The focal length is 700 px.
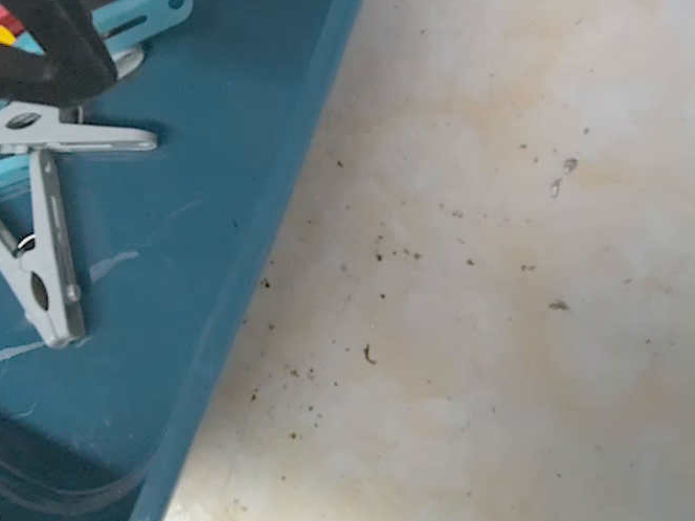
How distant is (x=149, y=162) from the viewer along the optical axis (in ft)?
0.69

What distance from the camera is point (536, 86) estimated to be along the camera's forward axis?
20.5 cm

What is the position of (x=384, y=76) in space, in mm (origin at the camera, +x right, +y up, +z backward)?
(10, 51, -207)

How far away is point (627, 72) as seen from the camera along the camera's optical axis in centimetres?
20.4

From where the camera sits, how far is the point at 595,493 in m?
0.20

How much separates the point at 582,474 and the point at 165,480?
0.365ft

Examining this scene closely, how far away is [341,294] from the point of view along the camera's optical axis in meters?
0.20

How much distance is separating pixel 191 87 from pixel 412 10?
0.231 feet

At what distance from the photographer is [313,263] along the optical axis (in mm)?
206

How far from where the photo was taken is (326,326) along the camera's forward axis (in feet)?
0.67

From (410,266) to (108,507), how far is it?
0.11m

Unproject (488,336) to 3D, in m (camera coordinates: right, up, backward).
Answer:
(0.036, -0.018, -0.202)

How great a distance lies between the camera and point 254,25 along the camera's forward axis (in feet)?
0.69

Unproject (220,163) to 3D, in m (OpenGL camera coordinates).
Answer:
(-0.039, 0.028, -0.208)

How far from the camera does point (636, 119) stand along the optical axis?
0.666 ft

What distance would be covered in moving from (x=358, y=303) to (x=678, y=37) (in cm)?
11.1

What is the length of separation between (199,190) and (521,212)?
3.61 inches

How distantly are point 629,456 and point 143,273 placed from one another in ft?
0.45
